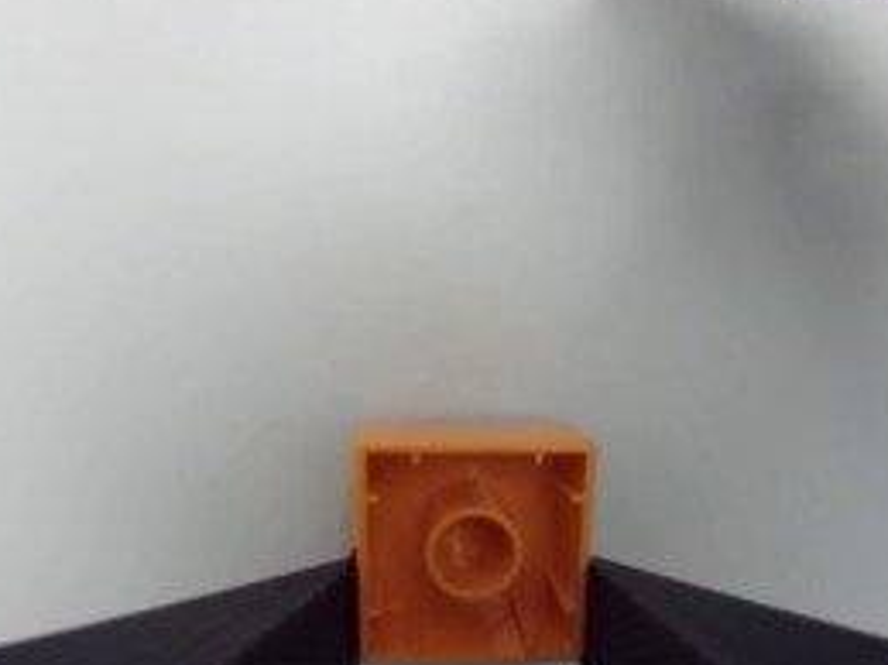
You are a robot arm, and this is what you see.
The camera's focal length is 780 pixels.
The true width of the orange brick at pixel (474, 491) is 3 cm.
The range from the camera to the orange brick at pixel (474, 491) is 10 cm.
